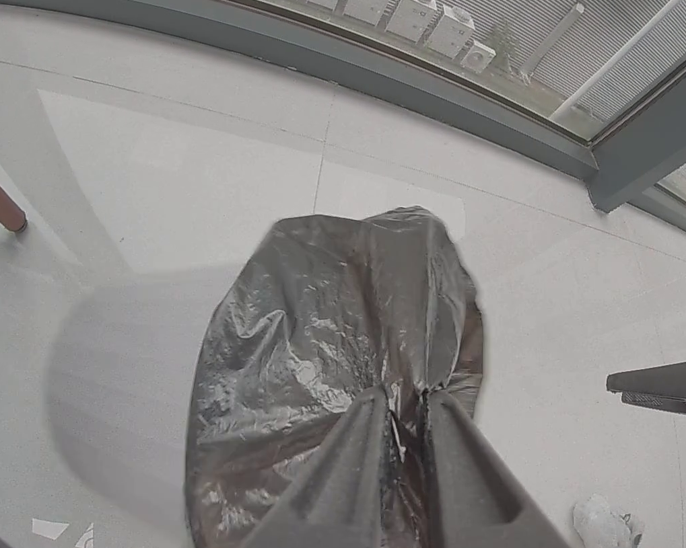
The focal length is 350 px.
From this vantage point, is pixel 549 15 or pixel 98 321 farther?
pixel 549 15

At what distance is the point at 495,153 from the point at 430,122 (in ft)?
0.514

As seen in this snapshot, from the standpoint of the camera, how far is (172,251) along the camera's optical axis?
1.250 ft

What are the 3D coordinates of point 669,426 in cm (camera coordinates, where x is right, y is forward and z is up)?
(66.0, 52.5, -35.9)

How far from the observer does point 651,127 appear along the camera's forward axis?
514 mm

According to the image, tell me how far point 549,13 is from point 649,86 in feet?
1.023

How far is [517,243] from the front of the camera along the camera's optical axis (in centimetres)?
56.3

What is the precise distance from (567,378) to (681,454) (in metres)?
0.416

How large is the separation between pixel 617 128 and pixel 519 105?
9.83 inches

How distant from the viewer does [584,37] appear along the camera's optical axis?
0.459 meters

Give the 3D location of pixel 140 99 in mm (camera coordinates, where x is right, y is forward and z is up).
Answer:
(-297, 429, 233)

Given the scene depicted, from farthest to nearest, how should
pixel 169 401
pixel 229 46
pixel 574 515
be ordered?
pixel 229 46 → pixel 574 515 → pixel 169 401

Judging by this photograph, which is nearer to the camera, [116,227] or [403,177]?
[116,227]

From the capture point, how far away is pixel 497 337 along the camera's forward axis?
48.3cm

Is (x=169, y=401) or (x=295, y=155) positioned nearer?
(x=169, y=401)

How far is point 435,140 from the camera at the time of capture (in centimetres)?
58.7

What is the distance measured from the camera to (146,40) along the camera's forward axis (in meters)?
0.466

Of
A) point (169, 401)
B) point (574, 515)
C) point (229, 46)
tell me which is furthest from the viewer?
point (229, 46)

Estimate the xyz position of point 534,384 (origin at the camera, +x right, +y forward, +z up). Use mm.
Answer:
(279, 474, -176)

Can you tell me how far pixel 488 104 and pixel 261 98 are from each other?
453 millimetres

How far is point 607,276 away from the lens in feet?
2.042

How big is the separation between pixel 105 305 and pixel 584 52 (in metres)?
0.863

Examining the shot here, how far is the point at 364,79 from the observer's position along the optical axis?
558 mm
